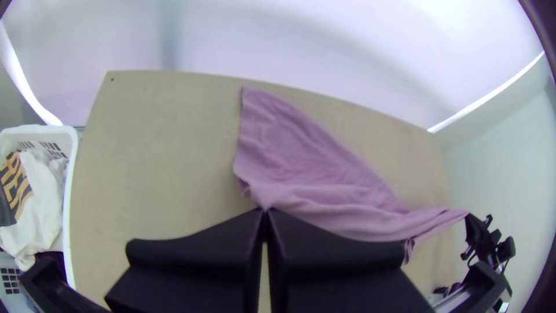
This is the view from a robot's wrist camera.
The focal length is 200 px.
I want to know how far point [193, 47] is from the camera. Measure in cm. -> about 38.3 centimetres
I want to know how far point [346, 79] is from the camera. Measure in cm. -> about 52.7 centimetres
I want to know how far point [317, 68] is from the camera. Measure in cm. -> about 48.3 centimetres
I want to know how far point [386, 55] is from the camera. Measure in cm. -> about 42.1 centimetres
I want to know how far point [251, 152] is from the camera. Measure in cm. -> about 34.3 centimetres
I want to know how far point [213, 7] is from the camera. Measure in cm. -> about 29.3 centimetres
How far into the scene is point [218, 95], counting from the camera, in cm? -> about 36.6 centimetres
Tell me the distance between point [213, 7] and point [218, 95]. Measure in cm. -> about 18.3 centimetres
